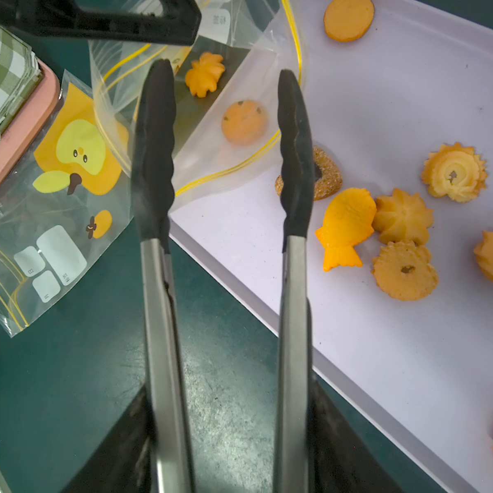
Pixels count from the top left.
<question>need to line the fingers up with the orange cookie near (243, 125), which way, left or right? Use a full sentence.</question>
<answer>Compared with the jaws, the orange cookie near (243, 125) is off to the right.</answer>
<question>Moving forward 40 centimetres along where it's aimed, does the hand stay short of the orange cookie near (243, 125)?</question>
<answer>Nope.</answer>
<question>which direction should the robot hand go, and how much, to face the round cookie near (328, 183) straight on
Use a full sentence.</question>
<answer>To center the round cookie near (328, 183) on the tool axis, the gripper moves 8.0 centimetres right and 2.5 centimetres up.</answer>
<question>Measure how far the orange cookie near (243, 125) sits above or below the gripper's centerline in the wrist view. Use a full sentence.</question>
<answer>In the wrist camera image, the vertical offset of the orange cookie near (243, 125) from the gripper's pointing line is 6.2 centimetres up.</answer>
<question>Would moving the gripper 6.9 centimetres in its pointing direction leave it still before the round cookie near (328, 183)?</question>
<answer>Yep.</answer>
